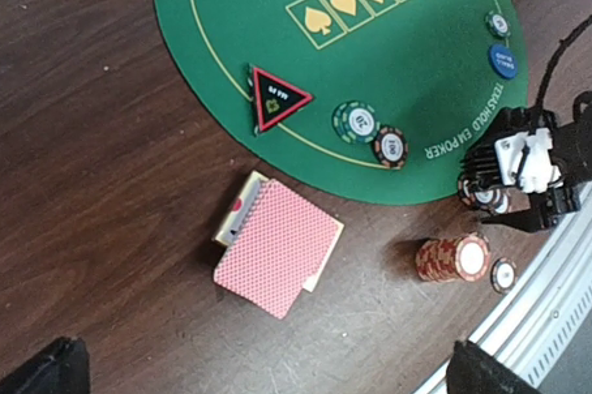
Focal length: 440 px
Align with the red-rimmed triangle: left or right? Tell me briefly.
For alignment with the red-rimmed triangle, the direction of travel is right.

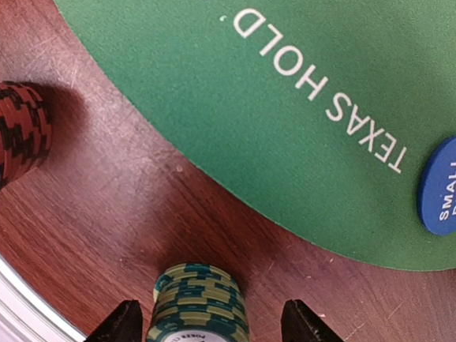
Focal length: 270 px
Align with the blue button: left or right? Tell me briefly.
For alignment with the blue button, the direction of travel is right.

